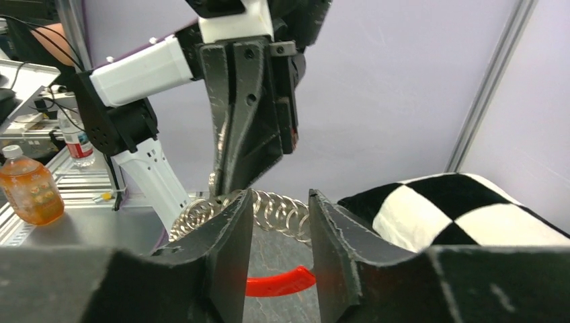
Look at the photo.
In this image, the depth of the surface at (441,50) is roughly 0.734m.
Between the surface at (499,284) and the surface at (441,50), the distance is 0.853m.
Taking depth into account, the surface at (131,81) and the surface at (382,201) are 0.590m apart.
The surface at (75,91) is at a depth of 0.407m.
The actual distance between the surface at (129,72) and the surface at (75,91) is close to 0.101m.
